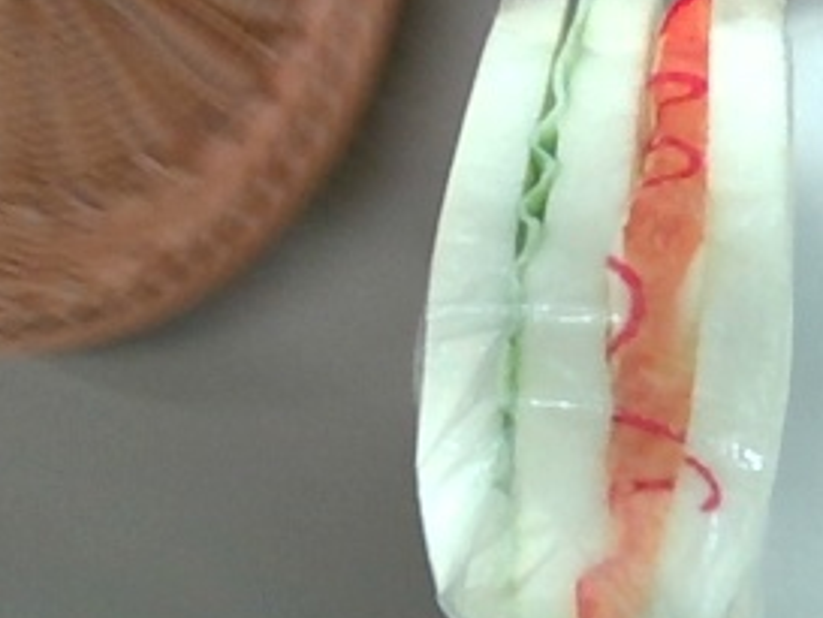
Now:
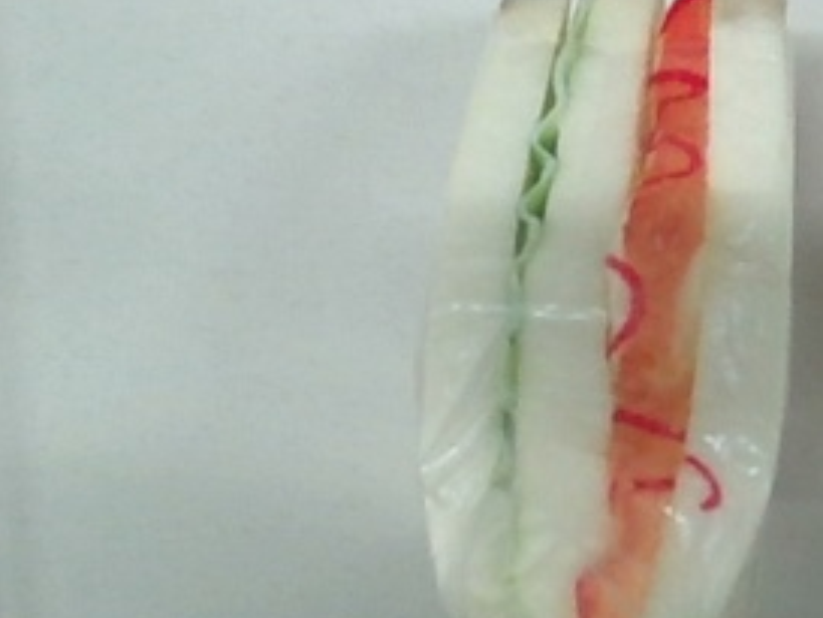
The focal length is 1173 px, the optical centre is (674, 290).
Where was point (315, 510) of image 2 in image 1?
[807, 557]
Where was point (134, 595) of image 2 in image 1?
hidden
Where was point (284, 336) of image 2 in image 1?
out of view
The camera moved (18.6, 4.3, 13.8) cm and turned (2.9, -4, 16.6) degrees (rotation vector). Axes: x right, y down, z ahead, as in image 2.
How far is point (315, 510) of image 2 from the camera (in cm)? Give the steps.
Same point in image 1: (807, 557)
Lens distortion: small
Corrected for the turn = (807, 557) rotated by (-2.9, 4, -16.6) degrees = (973, 561)
Parallax in x = 973 - 315 = 658 px
Pixels from centre = 973 - 674 = 299 px
Depth = (focal length × move right - pixels from centre × move ahead) / parallax = (1173 × 18.6 - 299 × 13.8) / 658 = (21817.8 - 4126.2) / 658 = 17691.6 / 658 = 26.9 cm
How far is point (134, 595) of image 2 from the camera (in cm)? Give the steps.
Same point in image 1: hidden, so can't triangulate
Estimated depth ≈ 27.6 cm
